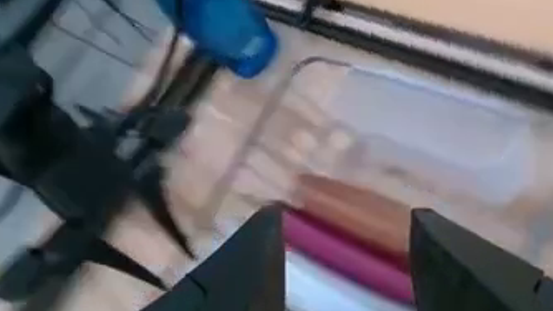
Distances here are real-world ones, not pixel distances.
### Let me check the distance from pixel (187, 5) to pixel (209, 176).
About 25.2 centimeters.

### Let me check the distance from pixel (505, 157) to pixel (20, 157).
About 36.8 centimeters.

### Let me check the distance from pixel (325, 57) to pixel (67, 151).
About 49.2 centimeters.

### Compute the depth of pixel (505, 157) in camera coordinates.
I'd estimate 43.9 centimeters.

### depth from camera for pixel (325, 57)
79.0 centimeters, roughly.

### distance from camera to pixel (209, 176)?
Estimated at 81.6 centimeters.

